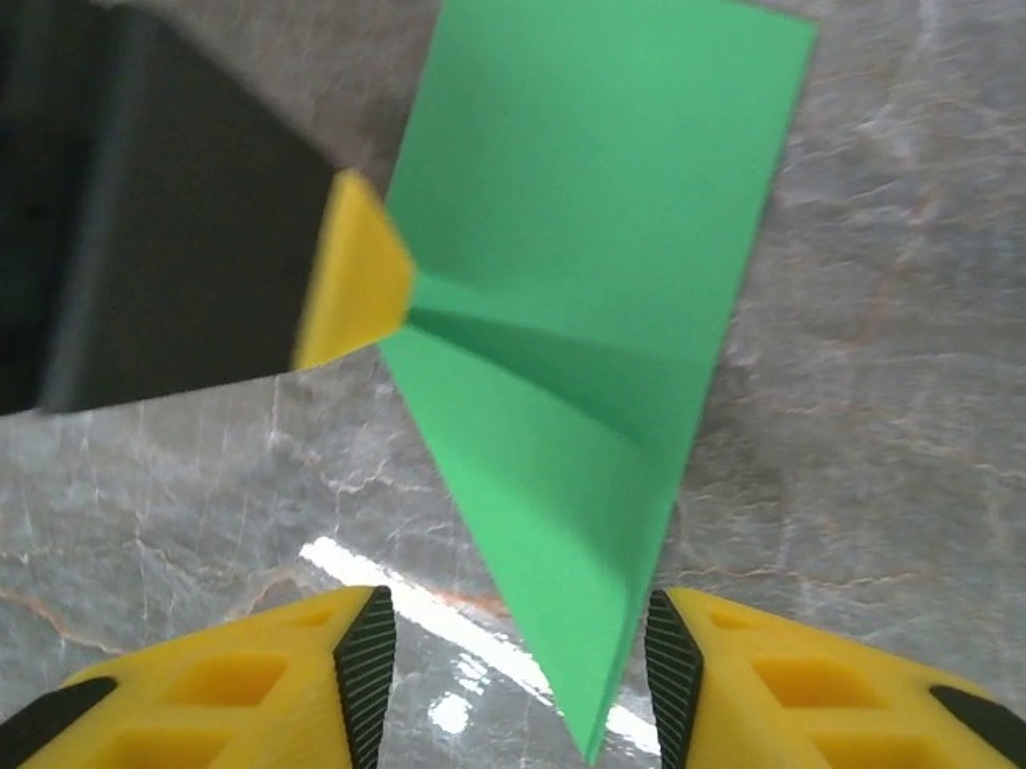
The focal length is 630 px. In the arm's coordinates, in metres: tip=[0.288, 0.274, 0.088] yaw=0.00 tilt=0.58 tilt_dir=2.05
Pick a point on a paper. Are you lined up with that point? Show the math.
Paper: at (579, 483)
Where the gripper would land: (600, 530)
Offset right in the picture ≈ -0.005 m
Offset up in the picture ≈ 0.012 m
Picture right, in the arm's axes = (cos(yaw), sin(yaw)) = (cos(0.00), sin(0.00)) = (1.000, 0.000)
Picture up, in the arm's axes = (-sin(yaw), cos(yaw)) = (0.000, 1.000)
Move = offset right · picture right + offset up · picture up = -0.005 · (1.000, 0.000) + 0.012 · (0.000, 1.000) = (-0.005, 0.012) m
New position = tip + move = (0.288, 0.274) + (-0.005, 0.012) = (0.283, 0.286) m
Distance to move = √((-0.005)² + 0.012²) = 0.013 m
Lined up (within 0.02 m)? 0.013 < 0.02, so yes
